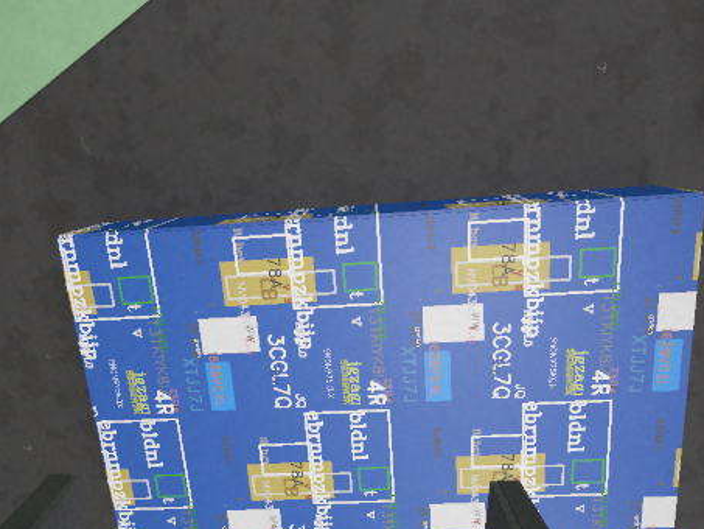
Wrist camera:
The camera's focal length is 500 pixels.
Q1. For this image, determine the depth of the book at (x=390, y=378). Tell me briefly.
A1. 0.159m, roughly.

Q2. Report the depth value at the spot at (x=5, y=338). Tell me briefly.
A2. Estimated at 0.191m.

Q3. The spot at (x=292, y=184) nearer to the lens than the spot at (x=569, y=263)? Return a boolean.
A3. false

